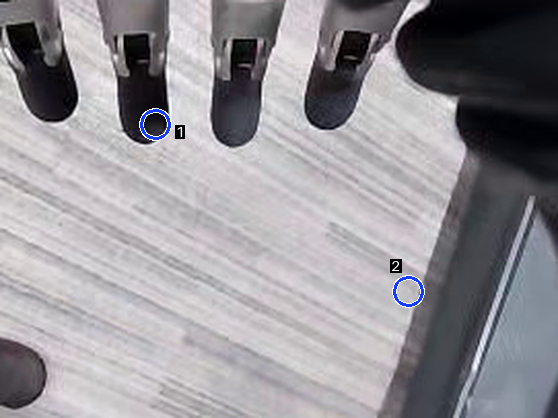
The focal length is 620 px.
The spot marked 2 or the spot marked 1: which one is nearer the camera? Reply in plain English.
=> For the spot marked 2 versus the spot marked 1, closer to the camera is the spot marked 1.
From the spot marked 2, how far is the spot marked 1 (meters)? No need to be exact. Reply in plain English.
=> As the crow flies, the spot marked 2 to the spot marked 1 is 0.60 m.
